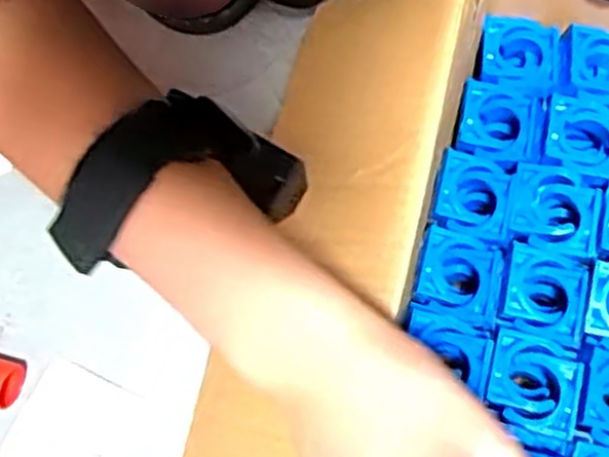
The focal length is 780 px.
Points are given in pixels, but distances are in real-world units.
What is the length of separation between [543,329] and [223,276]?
15.8 centimetres

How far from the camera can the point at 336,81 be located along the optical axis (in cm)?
39.0

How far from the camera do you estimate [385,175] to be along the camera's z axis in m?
0.344

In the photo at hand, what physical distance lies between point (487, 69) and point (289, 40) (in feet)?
0.450

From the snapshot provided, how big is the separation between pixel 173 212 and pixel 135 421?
0.189m

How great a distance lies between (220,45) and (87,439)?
23.6 centimetres

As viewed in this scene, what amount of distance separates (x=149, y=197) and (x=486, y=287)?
0.163 meters

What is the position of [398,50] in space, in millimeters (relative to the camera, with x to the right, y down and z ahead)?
(46, -85, 364)

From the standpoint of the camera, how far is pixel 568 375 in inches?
13.30

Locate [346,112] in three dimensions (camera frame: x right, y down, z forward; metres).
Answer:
(0.021, -0.057, 0.374)

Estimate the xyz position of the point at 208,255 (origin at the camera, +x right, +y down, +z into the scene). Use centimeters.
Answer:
(-3.1, 0.8, 26.8)

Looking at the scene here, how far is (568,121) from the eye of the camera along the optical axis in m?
0.365

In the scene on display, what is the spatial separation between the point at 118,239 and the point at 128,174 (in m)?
0.023

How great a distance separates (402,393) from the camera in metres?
0.261

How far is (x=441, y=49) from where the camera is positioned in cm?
34.6

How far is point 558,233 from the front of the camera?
1.153ft

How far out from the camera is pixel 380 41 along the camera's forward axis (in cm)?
37.5

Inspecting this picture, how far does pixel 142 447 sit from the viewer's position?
418 mm
